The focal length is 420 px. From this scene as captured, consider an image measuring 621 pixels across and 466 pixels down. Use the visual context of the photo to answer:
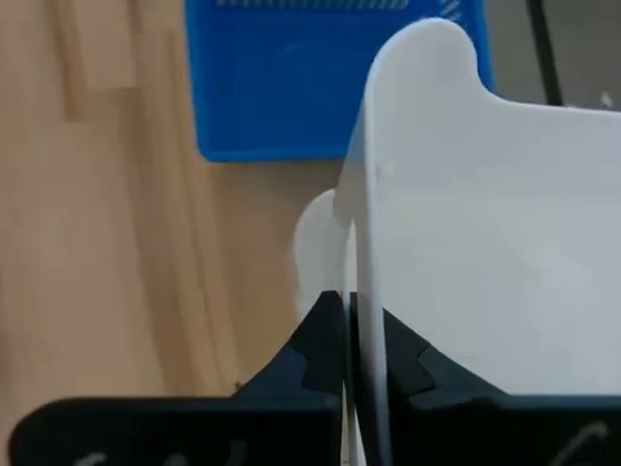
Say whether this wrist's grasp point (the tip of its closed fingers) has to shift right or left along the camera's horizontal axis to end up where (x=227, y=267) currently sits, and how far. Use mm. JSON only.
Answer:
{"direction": "left", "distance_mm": 87}

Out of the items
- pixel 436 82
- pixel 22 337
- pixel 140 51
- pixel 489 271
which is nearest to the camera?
pixel 436 82

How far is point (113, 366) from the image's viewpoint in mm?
358

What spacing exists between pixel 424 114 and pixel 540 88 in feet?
4.507

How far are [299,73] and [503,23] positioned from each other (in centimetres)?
115.2

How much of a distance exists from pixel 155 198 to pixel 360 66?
0.236 meters

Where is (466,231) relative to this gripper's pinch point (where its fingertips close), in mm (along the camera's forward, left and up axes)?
(67, -54, 20)

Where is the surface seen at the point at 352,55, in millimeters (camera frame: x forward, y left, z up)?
(422, -42, 177)

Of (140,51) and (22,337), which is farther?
(140,51)

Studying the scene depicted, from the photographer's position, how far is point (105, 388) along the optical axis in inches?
13.99

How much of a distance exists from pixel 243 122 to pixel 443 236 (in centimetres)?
27.1

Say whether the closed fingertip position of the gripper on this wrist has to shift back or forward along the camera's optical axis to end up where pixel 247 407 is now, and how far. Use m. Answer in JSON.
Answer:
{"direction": "back", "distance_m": 0.074}

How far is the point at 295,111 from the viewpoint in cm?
40.6

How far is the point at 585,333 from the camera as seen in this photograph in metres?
0.177

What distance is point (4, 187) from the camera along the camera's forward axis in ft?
1.146

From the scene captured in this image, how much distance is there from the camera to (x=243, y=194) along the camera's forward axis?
39.5 centimetres

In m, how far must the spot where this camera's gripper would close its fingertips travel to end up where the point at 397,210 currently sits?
0.072

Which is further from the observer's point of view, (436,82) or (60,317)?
(60,317)

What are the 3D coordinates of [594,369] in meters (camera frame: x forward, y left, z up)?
(0.175, -0.118, -0.057)

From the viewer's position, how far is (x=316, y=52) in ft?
1.363

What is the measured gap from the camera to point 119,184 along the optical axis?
0.370 m

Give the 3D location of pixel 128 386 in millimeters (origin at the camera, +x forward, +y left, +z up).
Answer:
(360, 156, -131)

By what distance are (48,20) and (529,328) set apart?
0.436 m

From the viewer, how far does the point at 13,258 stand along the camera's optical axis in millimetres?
347

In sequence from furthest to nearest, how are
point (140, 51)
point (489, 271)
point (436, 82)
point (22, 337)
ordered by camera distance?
point (140, 51) > point (22, 337) > point (489, 271) > point (436, 82)

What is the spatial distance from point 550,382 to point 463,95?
0.387 feet
